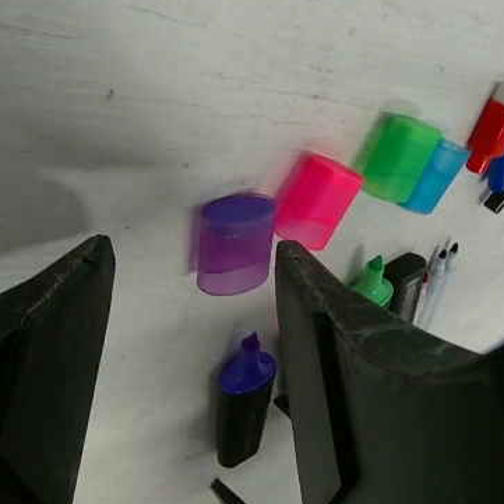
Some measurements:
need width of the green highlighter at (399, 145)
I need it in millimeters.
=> about 24 millimeters
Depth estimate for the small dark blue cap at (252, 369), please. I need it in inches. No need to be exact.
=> about 9 inches
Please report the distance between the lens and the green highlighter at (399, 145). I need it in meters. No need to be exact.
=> about 0.20 meters
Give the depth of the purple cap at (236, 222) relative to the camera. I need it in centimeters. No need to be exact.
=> about 17 centimeters
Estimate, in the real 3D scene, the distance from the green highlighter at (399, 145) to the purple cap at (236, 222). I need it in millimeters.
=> about 74 millimeters
